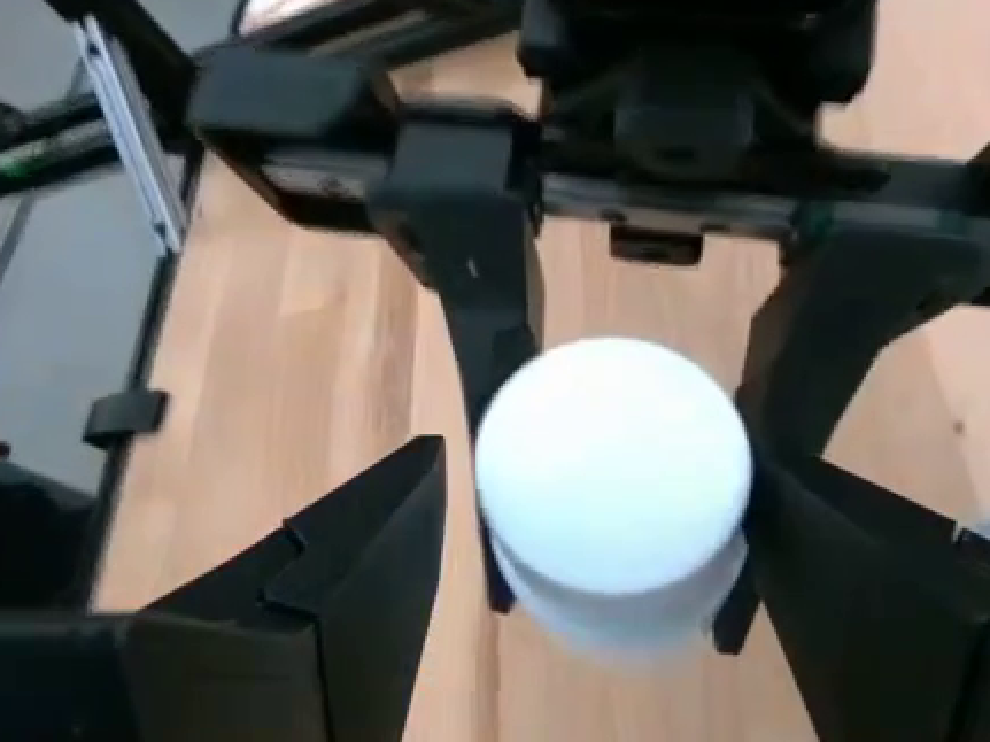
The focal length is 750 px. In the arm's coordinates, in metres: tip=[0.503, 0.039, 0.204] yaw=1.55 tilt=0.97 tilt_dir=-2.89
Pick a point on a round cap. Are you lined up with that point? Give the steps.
Round cap: pixel (616, 467)
Going straight down, the gripper lands at: (587, 462)
Error right in the image: about 0.009 m
Error up in the image: about -0.010 m
Image right, in the arm's axes = (cos(yaw), sin(yaw)) = (cos(1.55), sin(1.55)) = (0.021, 1.000)
Image up, in the arm's axes = (-sin(yaw), cos(yaw)) = (-1.000, 0.021)
Move = error right * image right + error up * image up = 0.009 * (0.021, 1.000) + (-0.010) * (-1.000, 0.021) = (0.010, 0.009) m
Goal = tip + move = (0.503, 0.039) + (0.010, 0.009) = (0.513, 0.048) m
Length of the move = sqrt(0.010^2 + 0.009^2) = 0.013 m
Lined up (within 0.02 m)? 0.013 < 0.02, so yes
